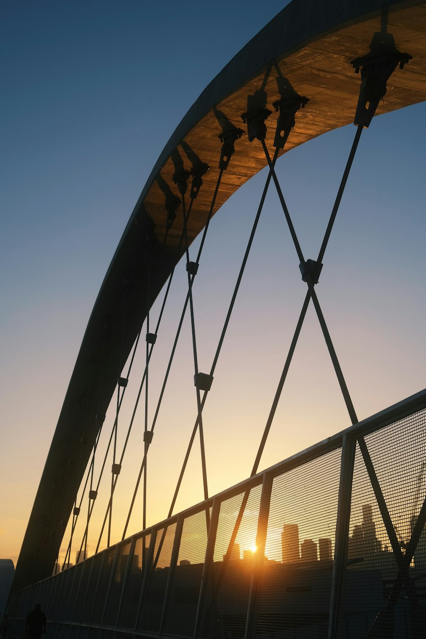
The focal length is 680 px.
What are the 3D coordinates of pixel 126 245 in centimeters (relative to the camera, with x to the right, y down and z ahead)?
(-224, -193, 1764)

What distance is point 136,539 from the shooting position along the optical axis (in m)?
9.19

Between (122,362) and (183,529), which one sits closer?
(183,529)

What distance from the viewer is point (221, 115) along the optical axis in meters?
11.2

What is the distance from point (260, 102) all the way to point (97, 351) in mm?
14638

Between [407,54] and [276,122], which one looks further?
[276,122]

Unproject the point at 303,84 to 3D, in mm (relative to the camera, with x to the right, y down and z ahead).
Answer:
(1222, -3158, 9187)

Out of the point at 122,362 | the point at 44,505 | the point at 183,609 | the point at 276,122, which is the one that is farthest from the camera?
the point at 44,505

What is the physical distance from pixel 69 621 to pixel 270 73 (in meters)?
11.5

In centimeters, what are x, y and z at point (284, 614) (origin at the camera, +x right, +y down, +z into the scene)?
(45, 187, 427)

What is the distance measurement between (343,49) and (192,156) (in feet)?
18.4

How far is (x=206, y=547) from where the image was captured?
6136 mm

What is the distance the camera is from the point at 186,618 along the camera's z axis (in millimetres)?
6167

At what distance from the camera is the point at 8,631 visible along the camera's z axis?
43541 millimetres

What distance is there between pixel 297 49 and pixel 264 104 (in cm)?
211

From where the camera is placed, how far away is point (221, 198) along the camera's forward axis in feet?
46.2

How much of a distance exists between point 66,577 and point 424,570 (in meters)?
15.1

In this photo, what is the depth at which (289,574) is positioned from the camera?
4313 millimetres

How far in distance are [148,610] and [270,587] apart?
3.56 m

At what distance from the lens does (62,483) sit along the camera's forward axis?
116 feet

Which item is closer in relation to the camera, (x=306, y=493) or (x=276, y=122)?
(x=306, y=493)

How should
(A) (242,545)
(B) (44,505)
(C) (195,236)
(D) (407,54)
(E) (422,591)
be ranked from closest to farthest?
(E) (422,591) → (A) (242,545) → (D) (407,54) → (C) (195,236) → (B) (44,505)

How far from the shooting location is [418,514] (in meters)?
3.19
